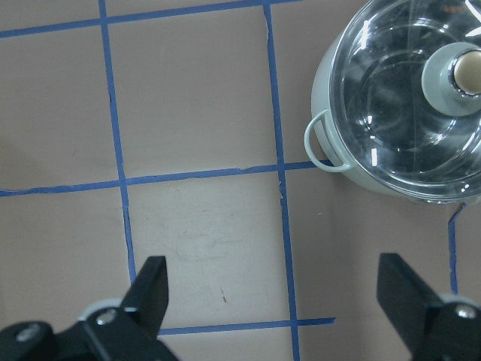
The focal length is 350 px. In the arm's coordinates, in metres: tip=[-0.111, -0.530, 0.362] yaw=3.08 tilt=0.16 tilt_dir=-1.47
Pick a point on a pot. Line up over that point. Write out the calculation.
Pot: pixel (394, 123)
Spot straight below the gripper: (267, 194)
Offset right in the picture ~ 0.164 m
Offset up in the picture ~ 0.093 m
Picture right, in the arm's axes = (cos(yaw), sin(yaw)) = (cos(3.08), sin(3.08)) = (-0.998, 0.062)
Picture up, in the arm's axes = (-sin(yaw), cos(yaw)) = (-0.062, -0.998)
Move = offset right * picture right + offset up * picture up = 0.164 * (-0.998, 0.062) + 0.093 * (-0.062, -0.998) = (-0.169, -0.083) m
New position = tip + move = (-0.111, -0.530) + (-0.169, -0.083) = (-0.280, -0.613) m
Length of the move = sqrt((-0.169)**2 + (-0.083)**2) = 0.188 m
Lined up already (within 0.02 m)? 0.188 >= 0.02, so no
